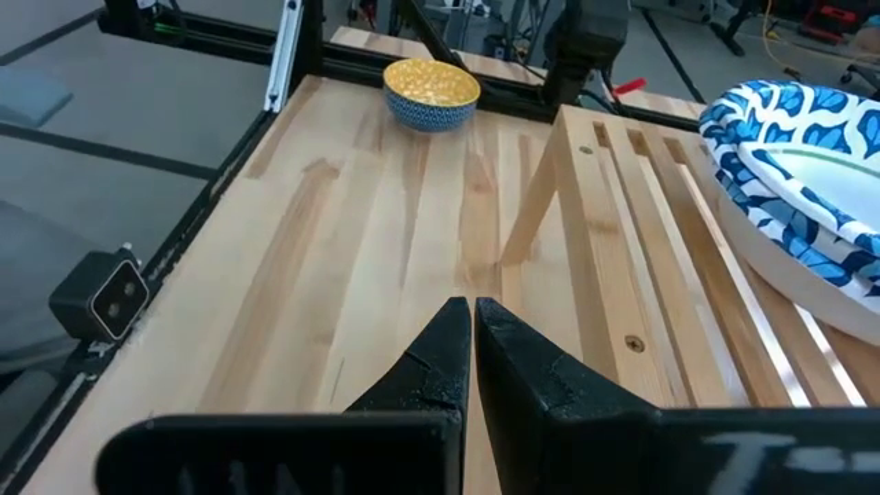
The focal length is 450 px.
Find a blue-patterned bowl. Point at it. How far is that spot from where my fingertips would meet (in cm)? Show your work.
Where the fingertips would meet: at (480, 323), depth ≈ 10.9 cm
Blue-patterned bowl: at (432, 91), depth ≈ 59.4 cm
Ahead = object depth − fingertip depth = 59.4 − 10.9 = 48.5 cm
Right of the fingertips ≈ -1.7 cm
Down from the fingertips ≈ -22.5 cm
Total distance = √(ahead² + right² + down²) = √(48.5² + (-1.7)² + (-22.5)²) = 53.5 cm
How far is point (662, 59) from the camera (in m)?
3.551
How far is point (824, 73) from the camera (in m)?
3.928
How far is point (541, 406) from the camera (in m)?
0.063
